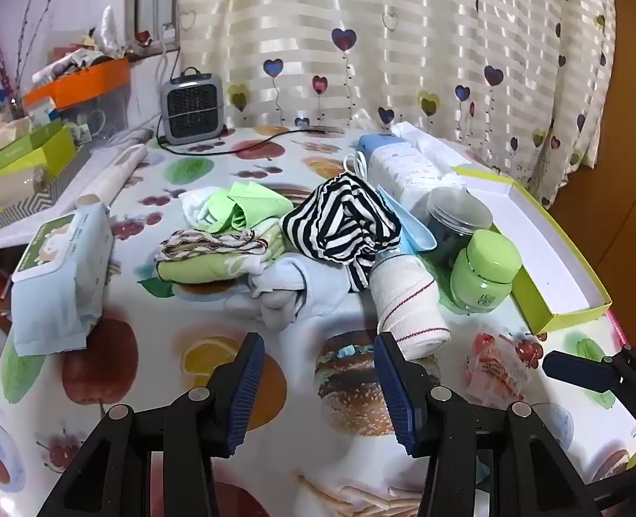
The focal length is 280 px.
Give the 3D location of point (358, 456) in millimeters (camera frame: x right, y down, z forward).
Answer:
(25, 121, 141)

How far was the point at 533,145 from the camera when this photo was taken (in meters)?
0.733

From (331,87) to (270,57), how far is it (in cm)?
17.3

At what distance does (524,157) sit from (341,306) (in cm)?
99.1

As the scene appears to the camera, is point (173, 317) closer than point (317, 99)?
Yes

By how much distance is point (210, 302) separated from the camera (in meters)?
0.218

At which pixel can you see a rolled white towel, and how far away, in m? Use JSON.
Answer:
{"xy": [410, 306], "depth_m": 0.177}

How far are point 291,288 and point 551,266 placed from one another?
344 millimetres

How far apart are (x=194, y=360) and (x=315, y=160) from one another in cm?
34.1

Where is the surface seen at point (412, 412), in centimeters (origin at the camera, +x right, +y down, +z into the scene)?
(2.7, 4.4, 6.9)

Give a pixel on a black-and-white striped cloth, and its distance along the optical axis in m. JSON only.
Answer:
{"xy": [344, 223], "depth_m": 0.203}

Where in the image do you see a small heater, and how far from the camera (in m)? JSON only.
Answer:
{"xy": [190, 106], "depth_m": 0.425}

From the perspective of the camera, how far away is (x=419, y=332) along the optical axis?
0.542 feet

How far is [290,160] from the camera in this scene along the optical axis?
0.423 m

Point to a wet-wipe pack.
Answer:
(62, 276)

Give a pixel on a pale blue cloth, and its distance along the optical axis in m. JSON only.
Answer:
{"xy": [282, 290], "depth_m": 0.186}

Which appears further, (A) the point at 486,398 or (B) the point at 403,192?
(B) the point at 403,192

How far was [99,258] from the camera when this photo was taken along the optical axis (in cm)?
20.8

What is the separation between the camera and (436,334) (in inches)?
6.50

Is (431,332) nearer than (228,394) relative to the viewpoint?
No

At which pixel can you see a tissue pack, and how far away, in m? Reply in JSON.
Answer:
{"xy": [403, 171], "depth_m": 0.280}

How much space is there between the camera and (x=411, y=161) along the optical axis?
288 millimetres

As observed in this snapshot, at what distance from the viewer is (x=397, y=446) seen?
0.479 feet
